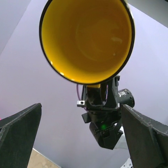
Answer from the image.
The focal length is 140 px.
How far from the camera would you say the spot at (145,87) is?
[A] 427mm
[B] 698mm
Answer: B
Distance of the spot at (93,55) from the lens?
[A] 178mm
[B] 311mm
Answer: A
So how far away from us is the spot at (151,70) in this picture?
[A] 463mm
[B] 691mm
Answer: B
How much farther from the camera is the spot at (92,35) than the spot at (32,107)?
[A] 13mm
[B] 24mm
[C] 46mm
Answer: C
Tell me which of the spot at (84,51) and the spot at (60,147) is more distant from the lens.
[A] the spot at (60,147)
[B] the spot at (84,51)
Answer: A
